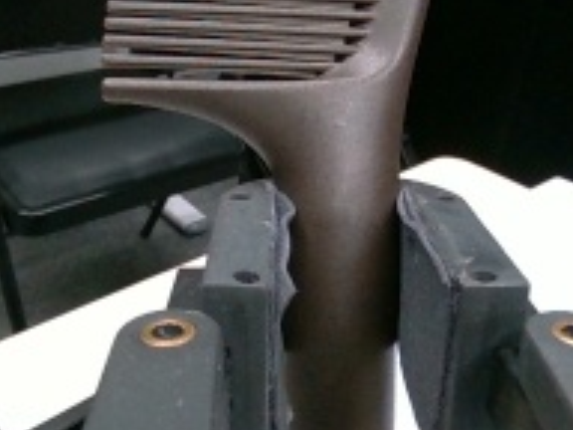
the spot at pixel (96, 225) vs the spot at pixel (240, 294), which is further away the spot at pixel (96, 225)
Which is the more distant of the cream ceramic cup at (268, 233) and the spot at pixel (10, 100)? not in this picture
